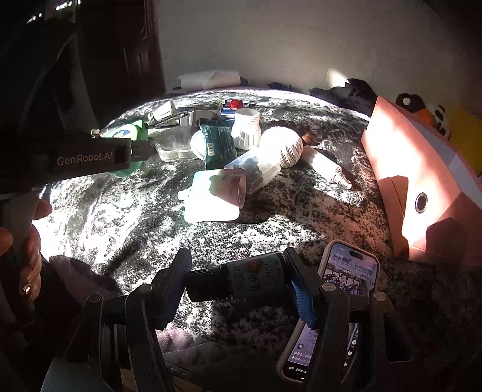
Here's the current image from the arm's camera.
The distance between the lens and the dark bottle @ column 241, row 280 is 96 mm.
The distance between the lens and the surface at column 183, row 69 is 720 mm.
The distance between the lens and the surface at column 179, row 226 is 202 mm.
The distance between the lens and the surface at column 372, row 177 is 263 mm.
